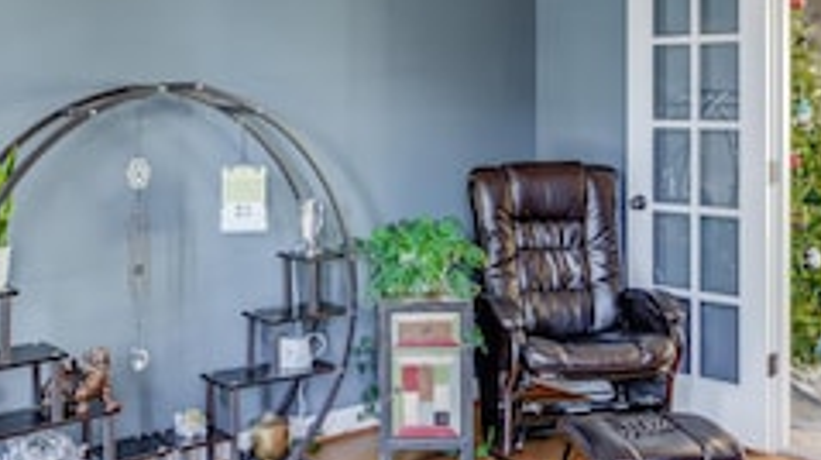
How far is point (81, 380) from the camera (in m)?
3.42
